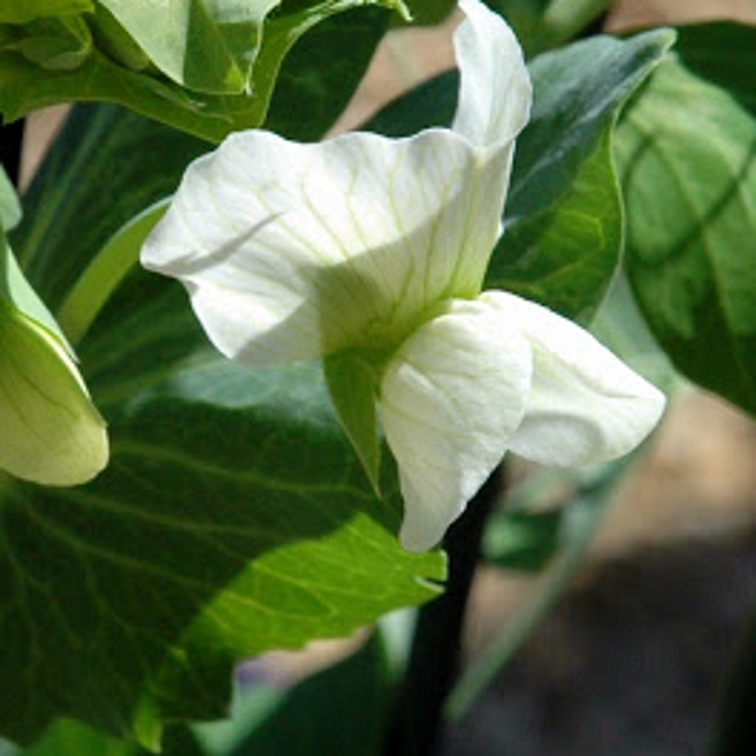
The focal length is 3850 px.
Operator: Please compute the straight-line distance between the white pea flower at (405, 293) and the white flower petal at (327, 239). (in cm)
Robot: 1
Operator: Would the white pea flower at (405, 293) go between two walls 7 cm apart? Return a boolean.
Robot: true
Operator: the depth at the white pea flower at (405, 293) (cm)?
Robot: 30
